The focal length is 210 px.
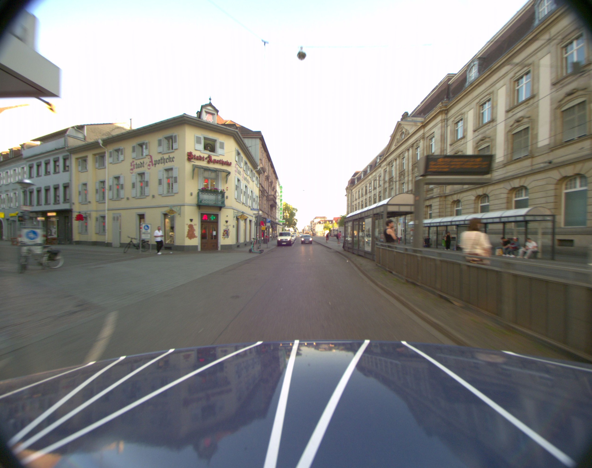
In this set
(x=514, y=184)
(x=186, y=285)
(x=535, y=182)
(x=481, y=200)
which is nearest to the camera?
(x=186, y=285)

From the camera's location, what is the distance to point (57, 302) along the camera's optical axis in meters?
5.03

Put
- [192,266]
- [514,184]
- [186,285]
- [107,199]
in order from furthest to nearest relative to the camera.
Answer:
1. [107,199]
2. [514,184]
3. [192,266]
4. [186,285]

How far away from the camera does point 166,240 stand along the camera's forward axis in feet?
57.7

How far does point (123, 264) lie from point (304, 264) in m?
9.30

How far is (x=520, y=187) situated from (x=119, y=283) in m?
27.0

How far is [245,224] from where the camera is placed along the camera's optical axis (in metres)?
23.5

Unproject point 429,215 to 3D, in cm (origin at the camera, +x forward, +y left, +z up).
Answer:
(2888, -1831, 287)

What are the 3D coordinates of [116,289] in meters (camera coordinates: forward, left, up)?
(6.25, 5.43, -1.59)

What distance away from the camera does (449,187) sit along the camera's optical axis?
492 cm

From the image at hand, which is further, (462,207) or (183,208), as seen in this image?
(462,207)

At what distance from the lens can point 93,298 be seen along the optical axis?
17.8 feet

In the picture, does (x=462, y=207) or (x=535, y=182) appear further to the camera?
(x=462, y=207)

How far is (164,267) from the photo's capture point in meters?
9.78

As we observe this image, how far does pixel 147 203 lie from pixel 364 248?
59.0 ft

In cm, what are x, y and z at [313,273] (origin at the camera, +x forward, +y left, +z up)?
(857, -68, -154)

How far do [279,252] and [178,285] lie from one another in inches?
470

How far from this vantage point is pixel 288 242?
26.8 meters

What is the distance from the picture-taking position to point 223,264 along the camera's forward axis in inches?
440

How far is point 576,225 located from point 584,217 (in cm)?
60

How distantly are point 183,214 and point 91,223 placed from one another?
13.4 m

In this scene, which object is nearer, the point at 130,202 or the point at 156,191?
the point at 156,191

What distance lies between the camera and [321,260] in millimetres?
12704
